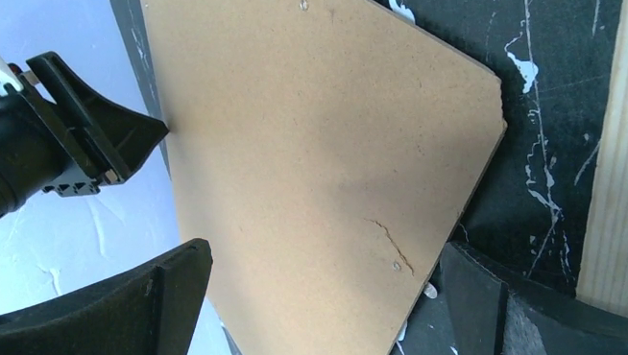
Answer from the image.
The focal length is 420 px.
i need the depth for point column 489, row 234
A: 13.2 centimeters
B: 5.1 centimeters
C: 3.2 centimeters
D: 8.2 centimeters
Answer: A
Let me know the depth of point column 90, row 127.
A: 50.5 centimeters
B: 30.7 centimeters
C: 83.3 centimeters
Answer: B
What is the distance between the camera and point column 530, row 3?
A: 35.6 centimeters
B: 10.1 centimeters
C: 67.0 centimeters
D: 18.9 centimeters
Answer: B
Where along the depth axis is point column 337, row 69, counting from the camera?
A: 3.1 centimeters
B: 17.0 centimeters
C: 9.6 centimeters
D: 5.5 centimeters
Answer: B
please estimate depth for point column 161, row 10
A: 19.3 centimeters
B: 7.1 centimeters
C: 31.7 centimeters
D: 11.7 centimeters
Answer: C
